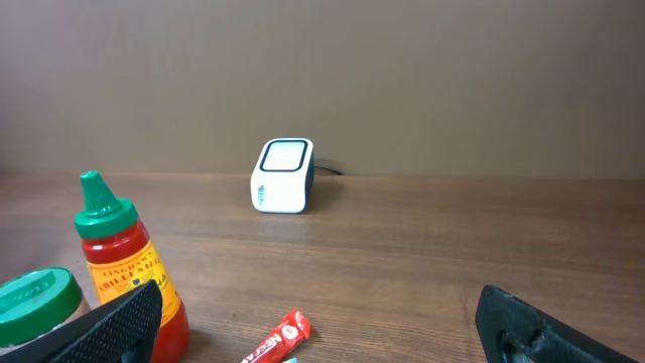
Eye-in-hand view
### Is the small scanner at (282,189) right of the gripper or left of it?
left

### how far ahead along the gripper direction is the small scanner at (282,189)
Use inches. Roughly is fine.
15

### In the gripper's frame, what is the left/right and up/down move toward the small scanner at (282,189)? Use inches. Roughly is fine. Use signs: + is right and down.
-2, 6

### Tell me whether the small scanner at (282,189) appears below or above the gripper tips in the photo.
above

